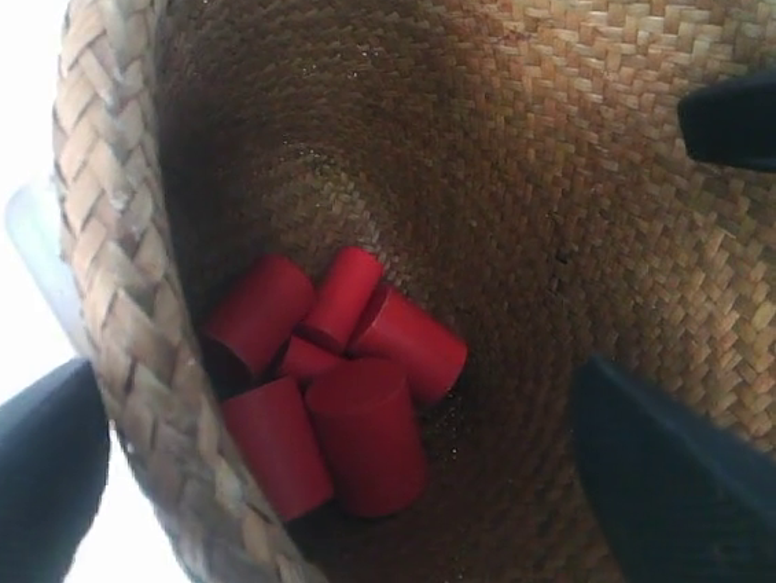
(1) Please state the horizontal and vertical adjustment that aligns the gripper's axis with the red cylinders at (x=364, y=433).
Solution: right 0.009 m and down 0.086 m
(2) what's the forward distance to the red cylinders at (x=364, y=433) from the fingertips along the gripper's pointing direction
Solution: 0.103 m
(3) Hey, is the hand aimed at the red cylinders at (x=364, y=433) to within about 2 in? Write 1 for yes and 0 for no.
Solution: 0
